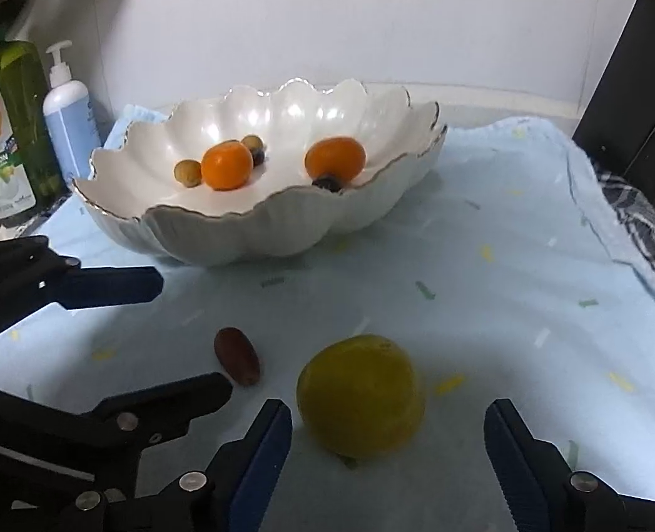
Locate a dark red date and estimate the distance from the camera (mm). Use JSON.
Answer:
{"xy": [237, 356], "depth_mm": 176}

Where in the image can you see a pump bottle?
[70,115]

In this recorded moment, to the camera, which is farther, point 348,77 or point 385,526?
point 348,77

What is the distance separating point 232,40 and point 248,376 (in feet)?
1.206

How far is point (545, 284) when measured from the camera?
0.688ft

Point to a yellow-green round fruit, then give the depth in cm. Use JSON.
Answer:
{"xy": [361, 394], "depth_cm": 12.4}

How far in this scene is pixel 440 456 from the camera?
136 millimetres

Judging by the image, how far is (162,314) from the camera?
0.714 feet

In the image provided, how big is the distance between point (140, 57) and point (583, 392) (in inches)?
20.39

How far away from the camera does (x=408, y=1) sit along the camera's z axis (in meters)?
0.338

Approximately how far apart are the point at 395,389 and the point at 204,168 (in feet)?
0.853

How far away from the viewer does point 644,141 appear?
0.261 meters

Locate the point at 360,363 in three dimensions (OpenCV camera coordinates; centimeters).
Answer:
(1.1, 3.4, 13.0)

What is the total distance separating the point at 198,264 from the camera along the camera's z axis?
0.221m

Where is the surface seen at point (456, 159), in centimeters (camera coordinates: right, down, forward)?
(12.1, -10.5, 34.7)

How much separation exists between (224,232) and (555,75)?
432 mm

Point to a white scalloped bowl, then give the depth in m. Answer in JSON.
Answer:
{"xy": [283, 234], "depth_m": 0.198}

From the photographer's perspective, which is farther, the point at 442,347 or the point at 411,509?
the point at 442,347

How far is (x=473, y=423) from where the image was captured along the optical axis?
14.6 cm

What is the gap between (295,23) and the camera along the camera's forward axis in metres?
0.359

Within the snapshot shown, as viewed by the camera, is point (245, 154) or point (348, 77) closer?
point (245, 154)
